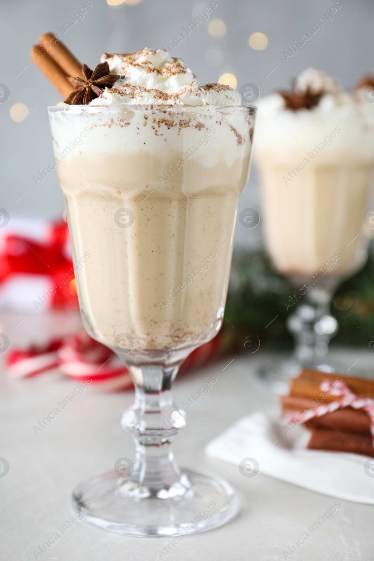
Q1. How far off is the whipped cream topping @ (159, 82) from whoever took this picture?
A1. Roughly 31.0 cm

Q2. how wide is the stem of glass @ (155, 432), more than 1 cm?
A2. Yes

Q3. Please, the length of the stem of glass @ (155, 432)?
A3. Roughly 5.2 cm

